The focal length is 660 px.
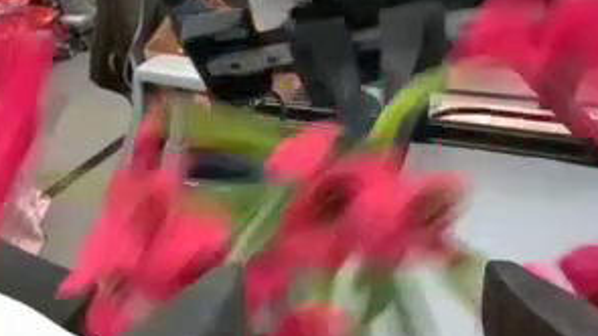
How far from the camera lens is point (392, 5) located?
302mm

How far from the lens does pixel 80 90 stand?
132.69 inches

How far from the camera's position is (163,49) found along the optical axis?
4.456 feet

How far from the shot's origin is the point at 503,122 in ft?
2.647

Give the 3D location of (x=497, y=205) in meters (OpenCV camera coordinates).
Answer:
(0.199, 0.038, 0.654)

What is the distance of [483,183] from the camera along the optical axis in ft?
2.273

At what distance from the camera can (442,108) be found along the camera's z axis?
0.848 metres

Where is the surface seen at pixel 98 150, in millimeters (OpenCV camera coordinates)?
(-842, -71, 2760)

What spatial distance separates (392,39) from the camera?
0.290 meters

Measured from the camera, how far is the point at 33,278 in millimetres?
934

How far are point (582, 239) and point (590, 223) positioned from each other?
29 millimetres

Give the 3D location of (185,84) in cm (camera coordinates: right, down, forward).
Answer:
(-20.2, -15.0, 117.6)

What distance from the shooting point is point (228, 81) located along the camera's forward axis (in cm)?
34.0
